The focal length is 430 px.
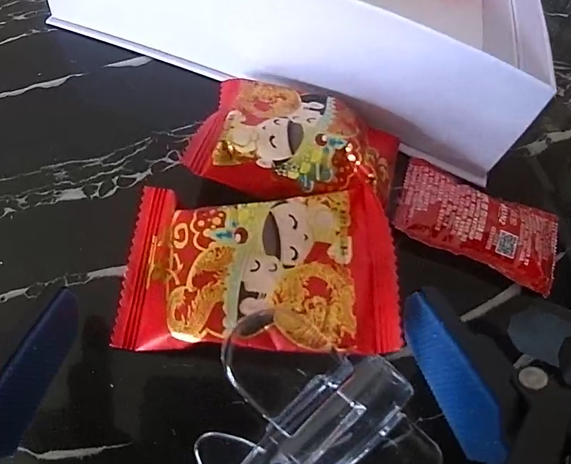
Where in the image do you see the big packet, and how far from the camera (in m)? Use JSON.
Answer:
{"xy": [257, 268], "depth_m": 0.119}

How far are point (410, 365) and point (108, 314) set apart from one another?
10.0cm

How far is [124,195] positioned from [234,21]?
7.6 cm

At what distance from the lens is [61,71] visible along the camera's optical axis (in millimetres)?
162

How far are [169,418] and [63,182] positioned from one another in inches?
3.63

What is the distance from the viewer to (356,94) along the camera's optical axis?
0.502 feet

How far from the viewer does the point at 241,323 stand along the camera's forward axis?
10.9 cm

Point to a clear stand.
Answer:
[326, 434]

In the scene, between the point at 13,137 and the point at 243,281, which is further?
the point at 13,137

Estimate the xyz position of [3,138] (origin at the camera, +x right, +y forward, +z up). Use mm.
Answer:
(-116, 144, 35)

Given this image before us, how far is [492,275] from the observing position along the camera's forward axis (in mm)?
153

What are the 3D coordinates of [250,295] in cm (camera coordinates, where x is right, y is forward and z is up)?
(-0.9, 11.5, -1.7)

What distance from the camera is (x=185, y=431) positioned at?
0.381ft

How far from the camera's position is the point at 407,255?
15.1 cm

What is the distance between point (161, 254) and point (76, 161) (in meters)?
0.06

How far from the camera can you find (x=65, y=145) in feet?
0.48

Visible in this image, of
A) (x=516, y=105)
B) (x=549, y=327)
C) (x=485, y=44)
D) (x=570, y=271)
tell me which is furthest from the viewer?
(x=485, y=44)

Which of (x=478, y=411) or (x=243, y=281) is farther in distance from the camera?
(x=243, y=281)

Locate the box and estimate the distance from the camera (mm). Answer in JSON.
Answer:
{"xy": [257, 20], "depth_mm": 138}

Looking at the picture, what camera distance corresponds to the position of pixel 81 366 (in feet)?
0.39
